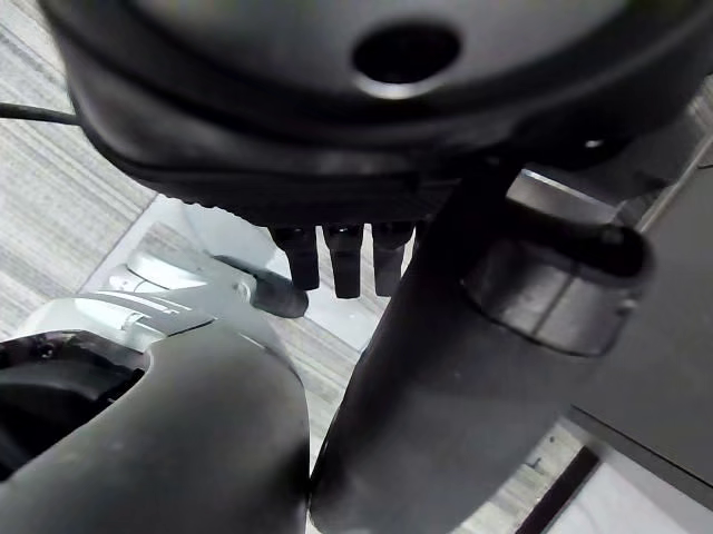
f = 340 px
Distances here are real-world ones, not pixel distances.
Please give distance of point (318, 186) from point (44, 156).
approx. 714mm

How far does point (66, 234) lie from the point of view of this shot?
approx. 551mm

Compute the depth of point (667, 315) in camera coordinates.
approx. 343mm

Could you estimate how far point (179, 350) is from the camera?
approx. 126mm

